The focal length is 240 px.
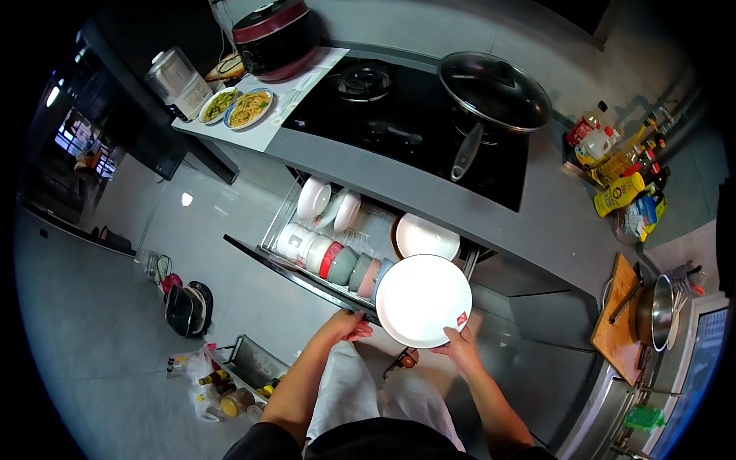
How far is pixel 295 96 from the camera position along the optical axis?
2.279 ft

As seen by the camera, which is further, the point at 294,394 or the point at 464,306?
the point at 464,306

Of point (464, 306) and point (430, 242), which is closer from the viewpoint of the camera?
point (464, 306)

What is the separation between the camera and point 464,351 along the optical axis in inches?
15.02

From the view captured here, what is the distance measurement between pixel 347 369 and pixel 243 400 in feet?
2.113

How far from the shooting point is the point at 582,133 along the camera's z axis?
48.1 centimetres

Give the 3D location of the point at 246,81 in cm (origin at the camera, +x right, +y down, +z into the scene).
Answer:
(-58.3, -70.5, 76.6)

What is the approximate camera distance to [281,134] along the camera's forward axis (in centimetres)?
64.9

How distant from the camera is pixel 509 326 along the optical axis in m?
1.136

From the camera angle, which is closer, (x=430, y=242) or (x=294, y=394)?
(x=294, y=394)

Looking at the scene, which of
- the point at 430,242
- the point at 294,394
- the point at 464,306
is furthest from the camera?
the point at 430,242

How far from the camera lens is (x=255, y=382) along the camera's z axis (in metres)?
1.102

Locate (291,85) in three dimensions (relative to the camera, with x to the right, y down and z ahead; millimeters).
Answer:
(-320, -581, 717)

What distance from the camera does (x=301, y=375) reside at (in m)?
0.344

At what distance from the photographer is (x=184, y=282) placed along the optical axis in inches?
51.61

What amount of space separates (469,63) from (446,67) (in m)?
0.083

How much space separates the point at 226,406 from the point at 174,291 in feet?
3.090

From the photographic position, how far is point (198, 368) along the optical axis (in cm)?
72.5

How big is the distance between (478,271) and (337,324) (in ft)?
3.246

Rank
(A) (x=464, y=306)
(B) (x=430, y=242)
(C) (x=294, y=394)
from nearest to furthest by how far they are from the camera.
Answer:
1. (C) (x=294, y=394)
2. (A) (x=464, y=306)
3. (B) (x=430, y=242)

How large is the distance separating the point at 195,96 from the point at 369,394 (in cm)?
129.0

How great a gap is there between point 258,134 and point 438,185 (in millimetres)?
596

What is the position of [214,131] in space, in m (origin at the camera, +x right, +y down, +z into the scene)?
(-0.652, -0.431, 0.711)
